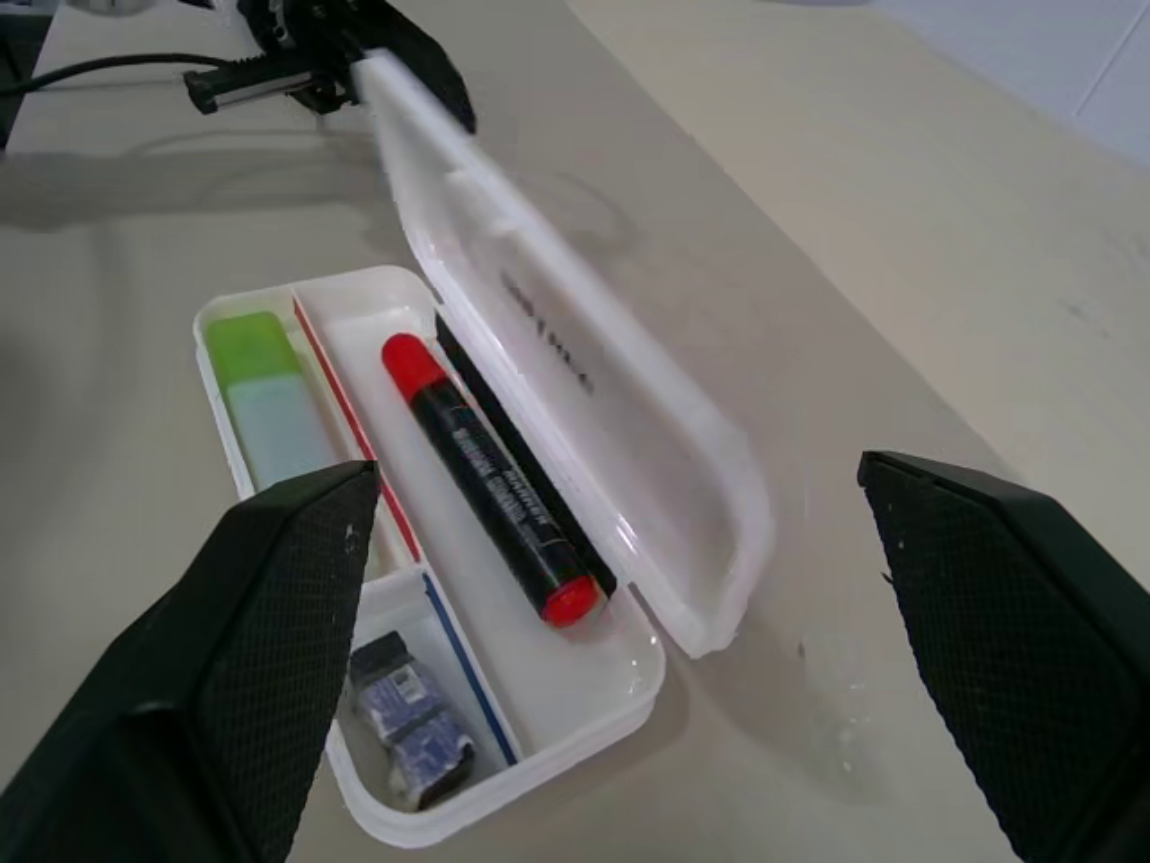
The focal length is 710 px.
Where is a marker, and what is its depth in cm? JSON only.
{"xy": [561, 588], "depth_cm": 20.0}
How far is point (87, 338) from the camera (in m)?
0.263
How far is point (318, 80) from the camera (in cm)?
27.7
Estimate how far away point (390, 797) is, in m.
0.172
